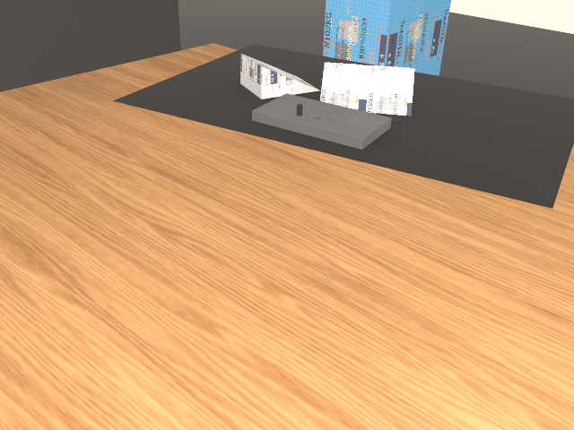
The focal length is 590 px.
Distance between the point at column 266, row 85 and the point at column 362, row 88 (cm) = 13.4
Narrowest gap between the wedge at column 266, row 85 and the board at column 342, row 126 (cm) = 2.7
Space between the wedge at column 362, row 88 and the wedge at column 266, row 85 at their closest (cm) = 2.5
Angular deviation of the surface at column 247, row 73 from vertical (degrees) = 0
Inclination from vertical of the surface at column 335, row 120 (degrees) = 89
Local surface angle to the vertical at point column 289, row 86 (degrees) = 0
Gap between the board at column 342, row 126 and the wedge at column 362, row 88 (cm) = 0.6
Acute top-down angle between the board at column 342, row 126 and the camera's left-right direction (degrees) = 32
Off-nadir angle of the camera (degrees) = 59
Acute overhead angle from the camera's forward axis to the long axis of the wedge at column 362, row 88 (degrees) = 82
